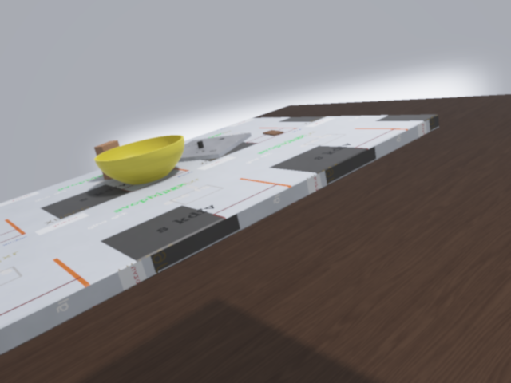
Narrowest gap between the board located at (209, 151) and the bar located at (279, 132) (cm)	3.0 cm
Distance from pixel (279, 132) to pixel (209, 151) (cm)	18.2 cm
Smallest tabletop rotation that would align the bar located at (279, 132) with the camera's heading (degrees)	23°
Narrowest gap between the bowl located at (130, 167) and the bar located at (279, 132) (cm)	23.8 cm
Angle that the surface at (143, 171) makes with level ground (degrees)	52°
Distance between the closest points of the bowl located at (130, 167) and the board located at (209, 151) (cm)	3.4 cm
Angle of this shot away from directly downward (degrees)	72°
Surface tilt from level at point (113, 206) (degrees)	0°
